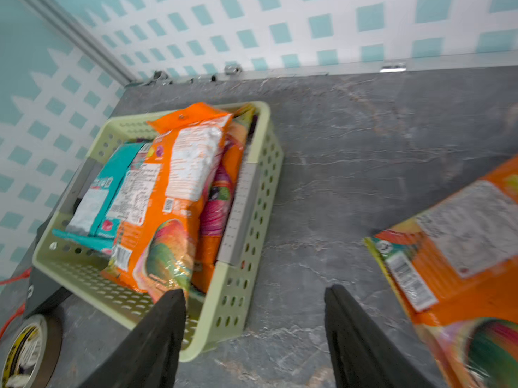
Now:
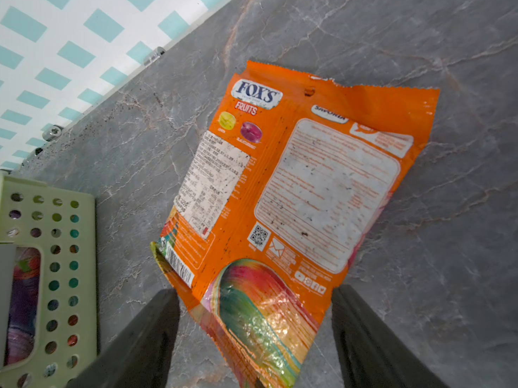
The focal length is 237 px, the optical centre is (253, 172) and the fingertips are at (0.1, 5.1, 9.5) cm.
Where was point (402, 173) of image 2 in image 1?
out of view
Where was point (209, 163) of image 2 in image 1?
[485, 213]
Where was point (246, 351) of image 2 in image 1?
out of view
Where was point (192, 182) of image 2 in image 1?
[453, 217]
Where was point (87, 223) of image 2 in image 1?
[277, 175]
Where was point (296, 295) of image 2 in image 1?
out of view
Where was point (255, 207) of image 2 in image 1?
out of view
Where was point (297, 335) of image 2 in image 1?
out of view
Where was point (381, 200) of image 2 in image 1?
out of view
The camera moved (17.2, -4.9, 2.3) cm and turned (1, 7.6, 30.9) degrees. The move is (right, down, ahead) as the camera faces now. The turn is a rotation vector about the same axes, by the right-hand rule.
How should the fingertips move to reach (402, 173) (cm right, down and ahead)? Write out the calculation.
In image 1: out of view, so can't triangulate
Depth: about 11.5 cm
Right of the camera = (x - centre x) * depth / focal length = (402 - 253) * 11.5 / 237 = 7.2 cm
Down from the camera = (y - centre y) * depth / focal length = (173 - 172) * 11.5 / 237 = 0.0 cm
Offset = (right, down, depth) - fingertips = (7.2, 0.0, 11.5) - (0.1, 5.1, 9.5) = (7.1, -5.1, 2.0) cm
Would the fingertips close on that exact spot? no
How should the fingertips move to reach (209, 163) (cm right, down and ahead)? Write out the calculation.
In image 1: (485, 213)
Lens distortion: small
With the camera's turn undone = (485, 213) rotated by (-1, -7.6, -30.9) degrees = (422, 109)
Parallax in x = 422 - 209 = 213 px
Pixels from centre = 422 - 253 = 169 px
Depth = (focal length * move right - pixels from centre * move ahead) / parallax = (237 * 17.2 - 169 * 2.3) / 213 = (4076.4 - 388.7) / 213 = 3687.7 / 213 = 17.3 cm
Right of the camera = (x - centre x) * depth / focal length = (209 - 253) * 17.3 / 237 = -3.2 cm
Down from the camera = (y - centre y) * depth / focal length = (163 - 172) * 17.3 / 237 = -0.7 cm
Offset = (right, down, depth) - fingertips = (-3.2, -0.7, 17.3) - (0.1, 5.1, 9.5) = (-3.3, -5.8, 7.8) cm
Would the fingertips close on that exact spot? no
